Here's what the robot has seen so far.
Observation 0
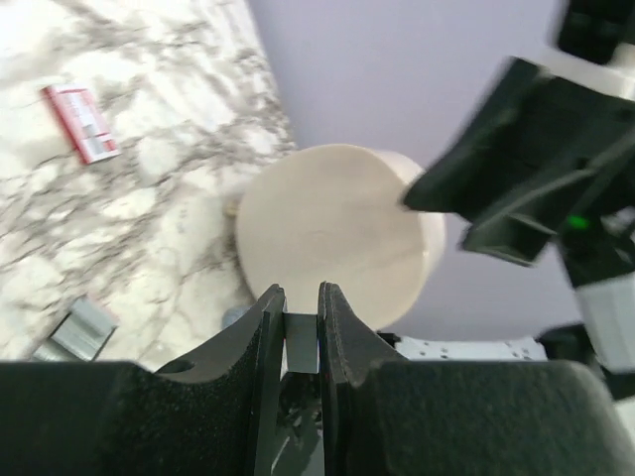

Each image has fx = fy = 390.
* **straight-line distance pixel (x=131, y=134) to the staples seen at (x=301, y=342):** 14 inches
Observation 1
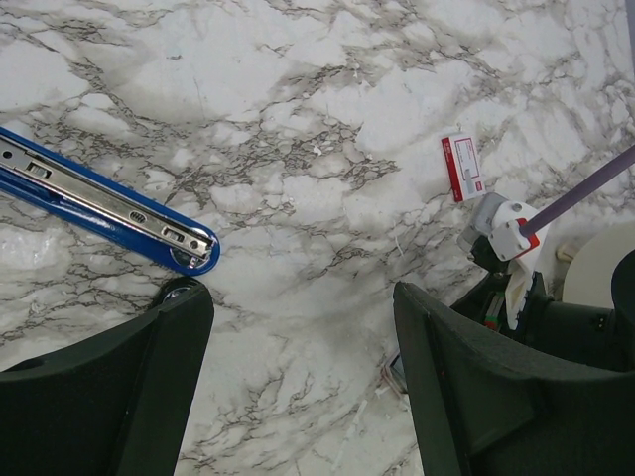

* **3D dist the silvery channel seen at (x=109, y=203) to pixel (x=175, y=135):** 3 inches
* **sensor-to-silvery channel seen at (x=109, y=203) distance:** 9 inches
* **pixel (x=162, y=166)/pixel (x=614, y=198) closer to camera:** Pixel (x=162, y=166)
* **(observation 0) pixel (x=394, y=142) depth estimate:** 30 inches
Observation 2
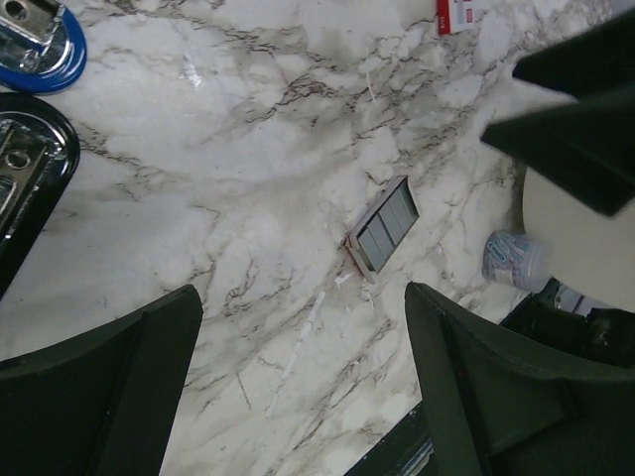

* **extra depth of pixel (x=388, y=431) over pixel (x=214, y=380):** 6 inches
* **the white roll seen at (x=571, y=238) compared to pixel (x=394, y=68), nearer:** Pixel (x=394, y=68)
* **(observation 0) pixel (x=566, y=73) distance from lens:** 9 inches
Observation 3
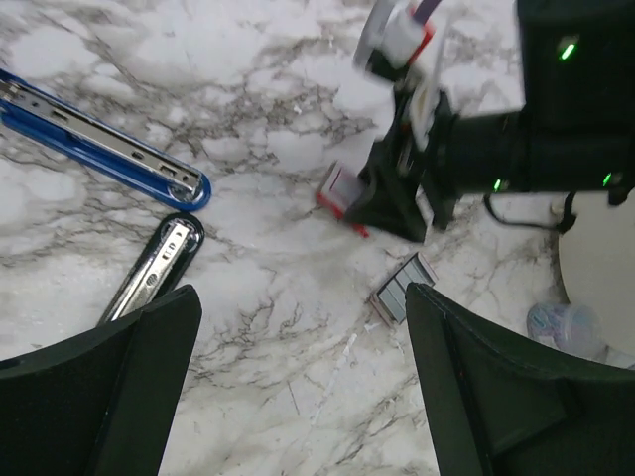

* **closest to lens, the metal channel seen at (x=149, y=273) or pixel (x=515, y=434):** Pixel (x=515, y=434)
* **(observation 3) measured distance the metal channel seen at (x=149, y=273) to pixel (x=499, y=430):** 11 inches
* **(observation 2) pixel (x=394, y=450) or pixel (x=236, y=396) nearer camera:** Pixel (x=236, y=396)
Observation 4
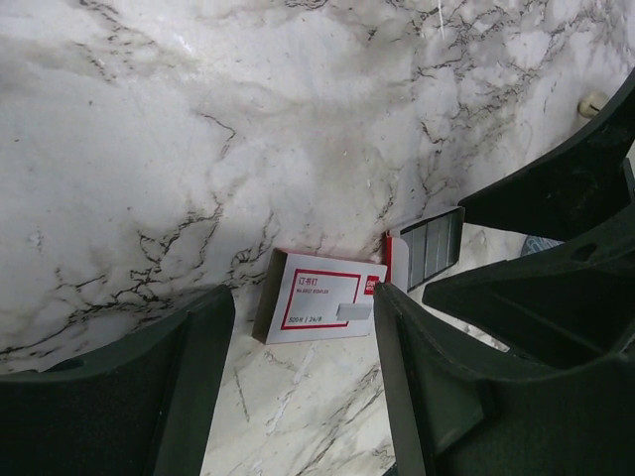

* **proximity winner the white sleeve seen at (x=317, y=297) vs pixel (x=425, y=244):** The white sleeve seen at (x=317, y=297)
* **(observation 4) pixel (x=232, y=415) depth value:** 7 inches
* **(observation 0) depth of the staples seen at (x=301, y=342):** 5 inches
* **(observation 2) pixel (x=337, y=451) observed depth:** 12 inches
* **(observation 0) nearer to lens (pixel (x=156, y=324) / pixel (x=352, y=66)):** Pixel (x=156, y=324)
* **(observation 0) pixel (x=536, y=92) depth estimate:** 9 inches
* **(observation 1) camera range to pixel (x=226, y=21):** 12 inches
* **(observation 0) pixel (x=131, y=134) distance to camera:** 16 inches
